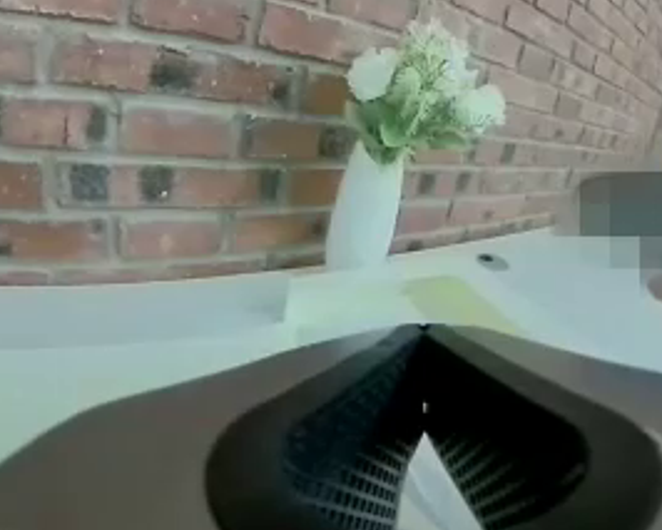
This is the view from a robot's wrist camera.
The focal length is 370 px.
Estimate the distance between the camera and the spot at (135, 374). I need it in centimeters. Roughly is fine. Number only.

32

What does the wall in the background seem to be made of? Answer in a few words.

Bricks and mortar

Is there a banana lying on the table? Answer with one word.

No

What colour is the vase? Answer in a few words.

White

